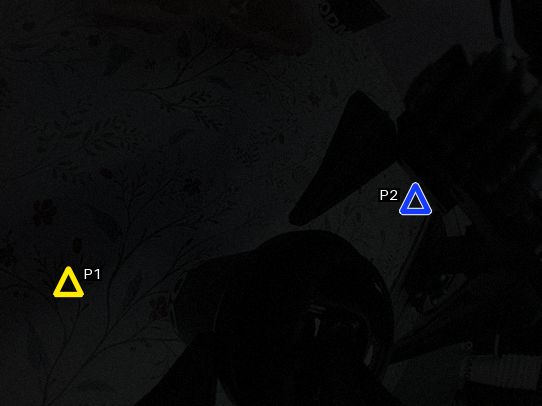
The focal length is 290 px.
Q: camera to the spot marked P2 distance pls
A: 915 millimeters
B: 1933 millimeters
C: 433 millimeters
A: C
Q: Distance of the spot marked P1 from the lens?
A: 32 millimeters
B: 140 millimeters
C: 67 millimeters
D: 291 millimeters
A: B
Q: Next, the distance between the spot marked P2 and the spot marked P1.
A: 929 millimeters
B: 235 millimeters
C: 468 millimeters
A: C
